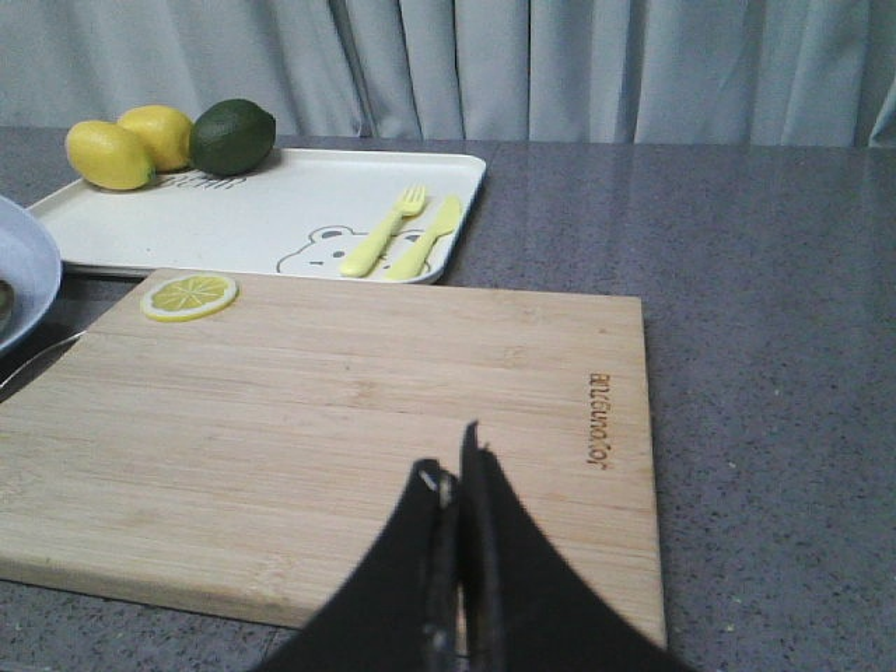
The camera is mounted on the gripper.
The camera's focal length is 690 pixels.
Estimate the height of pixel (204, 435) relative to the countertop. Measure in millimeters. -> 16
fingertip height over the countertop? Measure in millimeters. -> 146
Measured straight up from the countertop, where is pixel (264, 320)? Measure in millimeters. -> 16
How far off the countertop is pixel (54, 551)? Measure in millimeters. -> 15
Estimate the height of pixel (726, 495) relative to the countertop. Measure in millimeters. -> 0
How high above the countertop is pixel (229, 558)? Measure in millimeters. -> 15
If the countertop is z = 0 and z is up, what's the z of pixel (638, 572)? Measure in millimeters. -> 17
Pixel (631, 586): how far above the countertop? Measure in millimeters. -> 17
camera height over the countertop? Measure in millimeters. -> 235
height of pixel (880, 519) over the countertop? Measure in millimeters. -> 0
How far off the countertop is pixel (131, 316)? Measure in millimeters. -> 17
